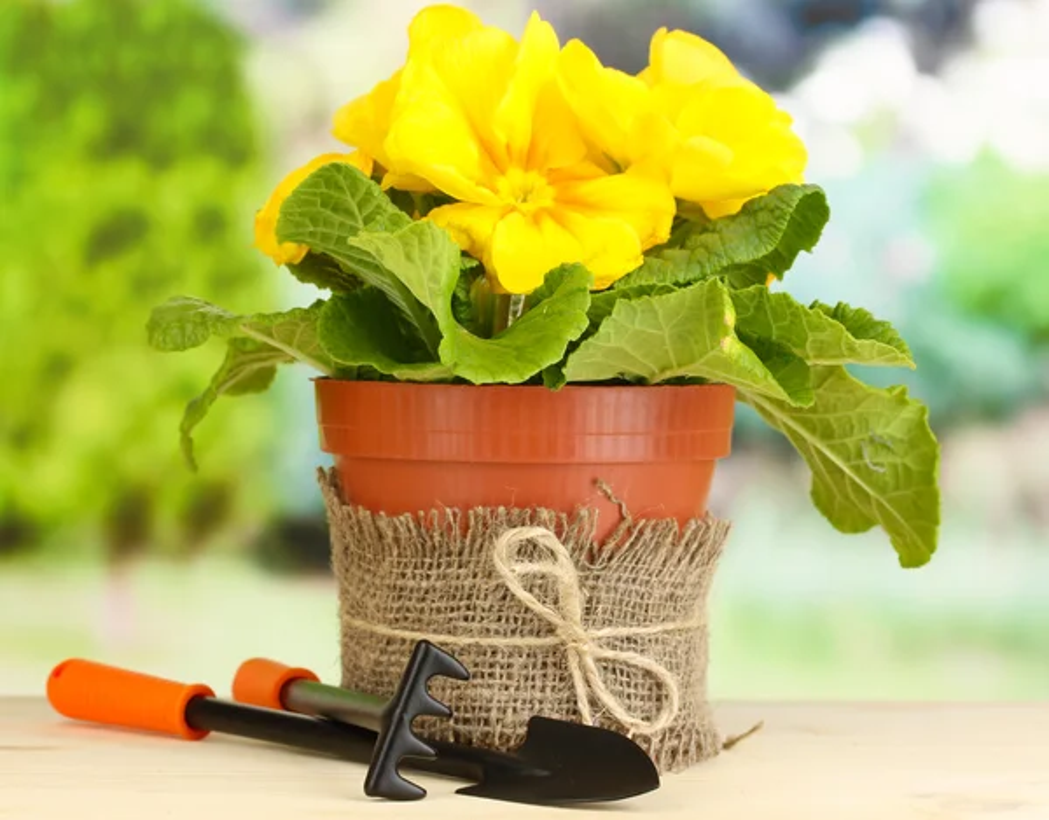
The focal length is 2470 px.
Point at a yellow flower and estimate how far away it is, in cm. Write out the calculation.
Pixel: (686, 121)
Edge pixels: (560, 67), (803, 172)
Apparent size = √((803 − 560)² + (172 − 67)²) = 265 px
True size ≈ 7.0 cm
Depth = focal length × true size / apparent size = 2470 × 7.0 / 265 = 65.2 cm
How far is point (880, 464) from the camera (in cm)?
69.5
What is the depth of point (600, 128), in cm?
65.5
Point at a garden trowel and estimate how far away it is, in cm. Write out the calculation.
Pixel: (493, 775)
Edge pixels: (48, 691), (656, 780)
Apparent size = √((656 − 48)² + (780 − 691)²) = 614 px
True size ≈ 16.4 cm
Depth = focal length × true size / apparent size = 2470 × 16.4 / 614 = 66.0 cm
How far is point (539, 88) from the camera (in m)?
0.661
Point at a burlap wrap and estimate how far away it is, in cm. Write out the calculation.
Pixel: (497, 618)
Edge pixels: (340, 583), (707, 653)
Apparent size = √((707 − 340)² + (653 − 583)²) = 374 px
True size ≈ 10.0 cm
Depth = focal length × true size / apparent size = 2470 × 10.0 / 374 = 66.0 cm
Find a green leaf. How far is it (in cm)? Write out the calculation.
Pixel: (458, 345)
Edge pixels: (354, 240), (563, 350)
Apparent size = √((563 − 354)² + (350 − 240)²) = 236 px
True size ≈ 5.9 cm
Depth = focal length × true size / apparent size = 2470 × 5.9 / 236 = 61.8 cm
